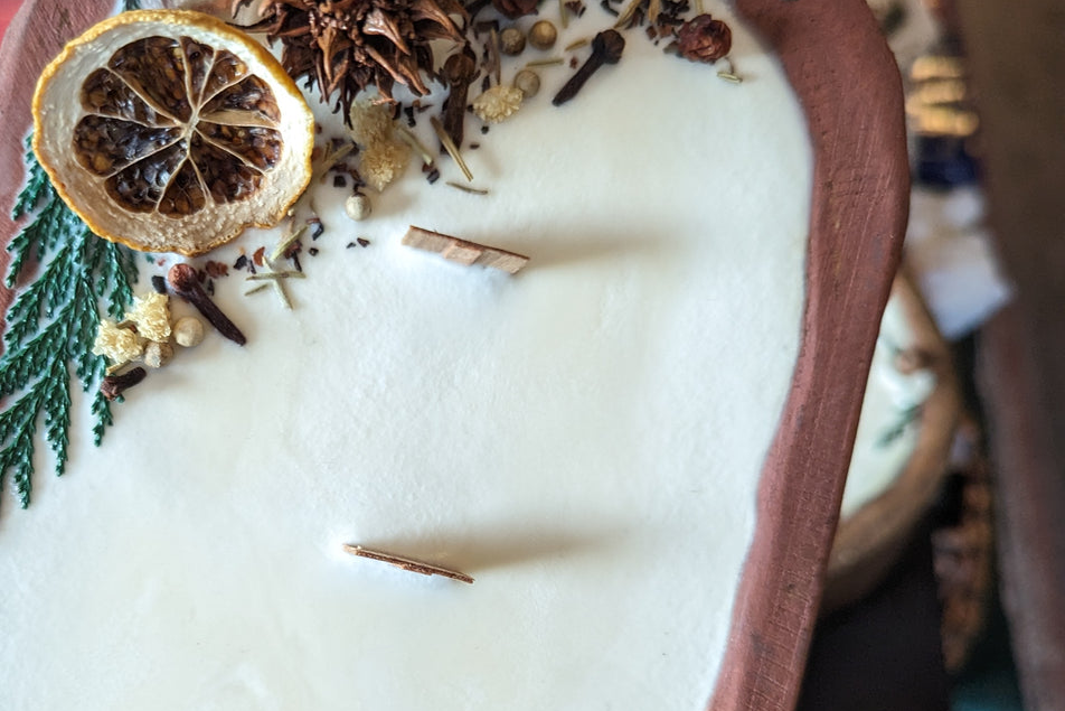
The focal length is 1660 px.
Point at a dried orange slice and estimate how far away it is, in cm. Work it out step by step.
Position in the image: (170, 130)
Endpoints: (35, 101), (310, 162)
Apparent size = √((310 − 35)² + (162 − 101)²) = 282 px
Actual size ≈ 4.5 cm
Depth = focal length × actual size ÷ apparent size = 1660 × 4.5 ÷ 282 = 26.5 cm
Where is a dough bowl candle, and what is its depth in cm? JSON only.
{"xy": [367, 512], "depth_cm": 28.7}
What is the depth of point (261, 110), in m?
0.268
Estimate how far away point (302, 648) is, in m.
0.287
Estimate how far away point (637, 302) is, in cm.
28.7
